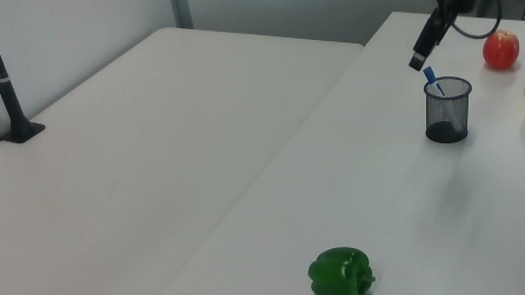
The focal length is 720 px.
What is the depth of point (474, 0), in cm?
108.5
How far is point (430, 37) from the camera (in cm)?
109.7
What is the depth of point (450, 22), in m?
1.12
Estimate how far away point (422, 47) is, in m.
1.11
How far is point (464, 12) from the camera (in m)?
1.10
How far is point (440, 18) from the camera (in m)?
1.10
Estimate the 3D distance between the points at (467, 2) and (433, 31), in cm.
6.6
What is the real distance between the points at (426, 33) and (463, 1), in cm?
7.1
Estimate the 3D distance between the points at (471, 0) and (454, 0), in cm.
2.5
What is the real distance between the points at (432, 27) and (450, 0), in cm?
4.7
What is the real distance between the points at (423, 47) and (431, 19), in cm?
4.9
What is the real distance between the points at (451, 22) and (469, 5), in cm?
4.5
